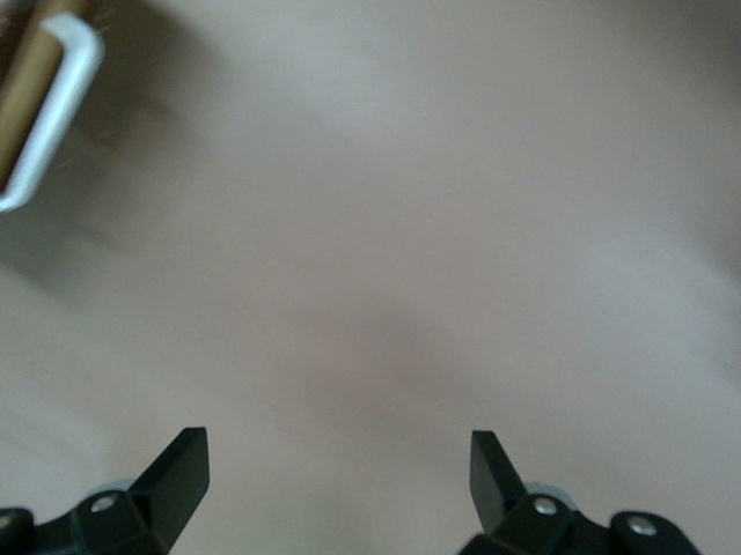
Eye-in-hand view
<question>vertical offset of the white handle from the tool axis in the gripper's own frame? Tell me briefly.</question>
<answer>Approximately 8.6 inches up.</answer>
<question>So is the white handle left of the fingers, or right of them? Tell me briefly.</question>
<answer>left</answer>
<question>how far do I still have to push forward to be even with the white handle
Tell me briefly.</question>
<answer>About 8.0 inches.</answer>
